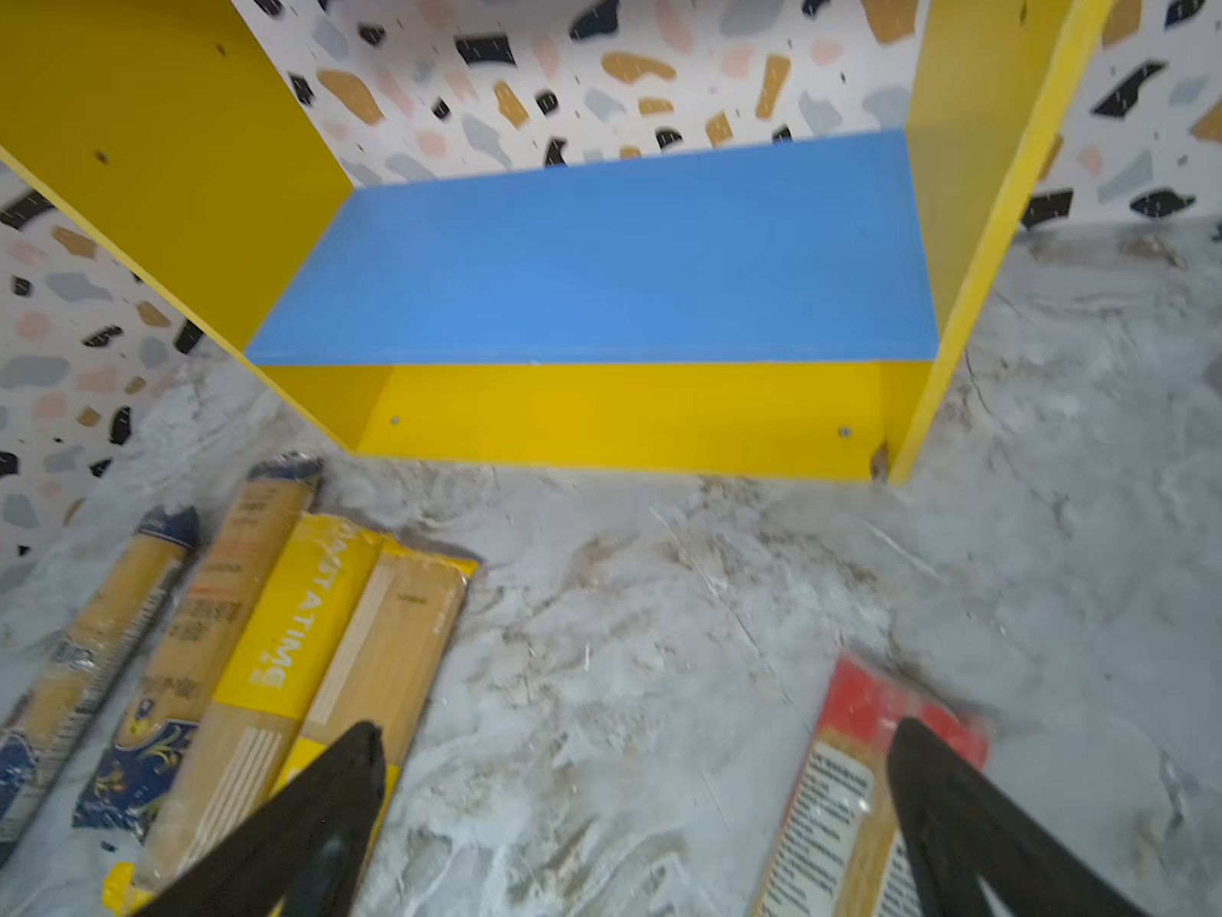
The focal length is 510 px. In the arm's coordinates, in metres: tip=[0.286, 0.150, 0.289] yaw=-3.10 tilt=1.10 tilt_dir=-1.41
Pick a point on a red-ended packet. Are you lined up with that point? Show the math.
Red-ended packet: at (839, 857)
Going straight down, the gripper lands at: (732, 814)
Offset right in the image ~ 0.055 m
Offset up in the image ~ -0.019 m
Image right, in the arm's axes = (cos(yaw), sin(yaw)) = (cos(-3.10), sin(-3.10)) = (-0.999, -0.042)
Image up, in the arm's axes = (-sin(yaw), cos(yaw)) = (0.042, -0.999)
Move = offset right * image right + offset up * image up = 0.055 * (-0.999, -0.042) + (-0.019) * (0.042, -0.999) = (-0.056, 0.017) m
New position = tip + move = (0.286, 0.150) + (-0.056, 0.017) = (0.230, 0.167) m
Length of the move = sqrt((-0.056)**2 + 0.017**2) = 0.059 m
Lined up (within 0.02 m)? 0.059 >= 0.02, so no
